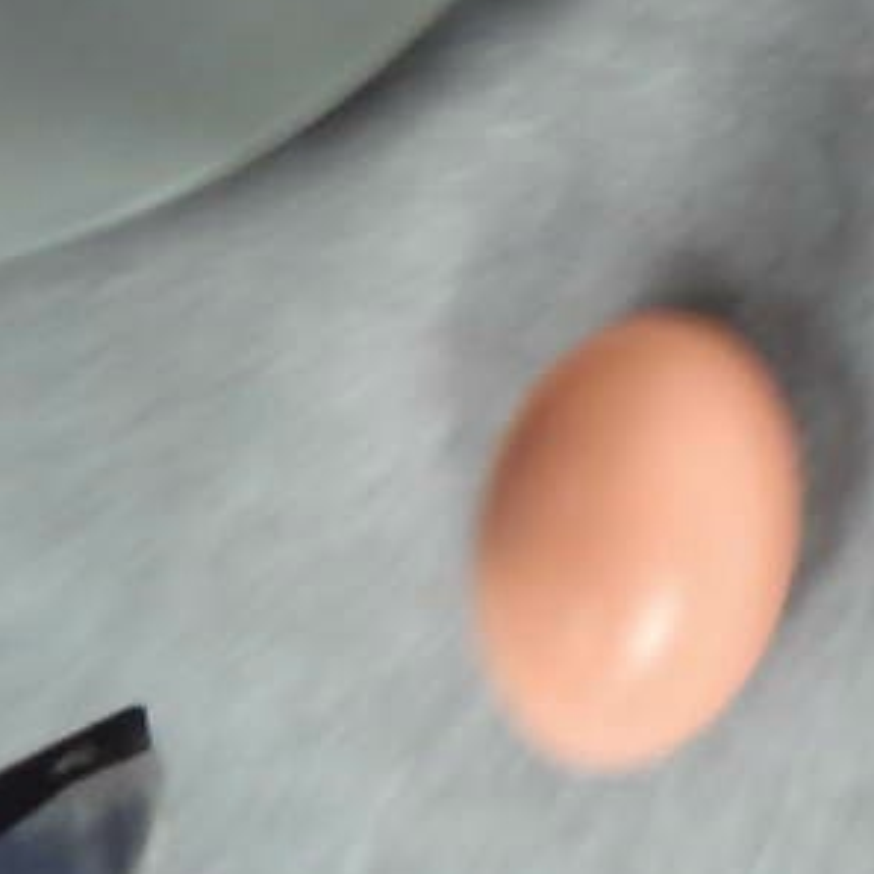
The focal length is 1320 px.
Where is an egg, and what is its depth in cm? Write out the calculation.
Position in the image: (640, 513)
Edge pixels: (579, 770), (693, 316)
Size in the image = √((693 - 579)² + (770 - 316)²) = 468 px
Actual size ≈ 6.2 cm
Distance from the camera = focal length · actual size / size in the image = 1320 · 6.2 / 468 = 17.5 cm
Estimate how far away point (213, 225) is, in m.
0.21
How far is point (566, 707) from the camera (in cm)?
17.1
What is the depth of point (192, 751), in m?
0.21
